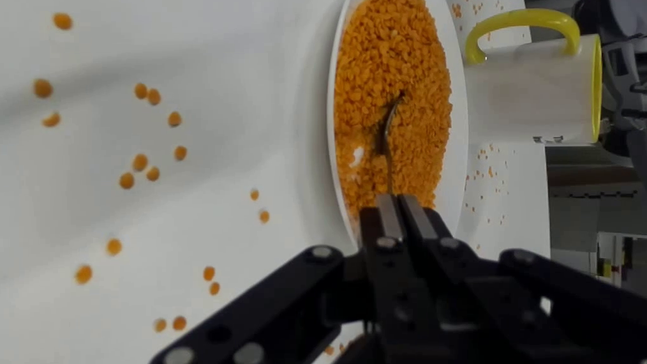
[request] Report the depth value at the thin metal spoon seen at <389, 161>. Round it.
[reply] ~23 cm
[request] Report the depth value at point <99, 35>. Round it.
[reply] ~11 cm
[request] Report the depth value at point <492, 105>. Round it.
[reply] ~34 cm
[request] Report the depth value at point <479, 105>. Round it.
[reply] ~35 cm
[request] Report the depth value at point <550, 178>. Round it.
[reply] ~255 cm
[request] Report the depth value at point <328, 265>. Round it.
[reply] ~12 cm
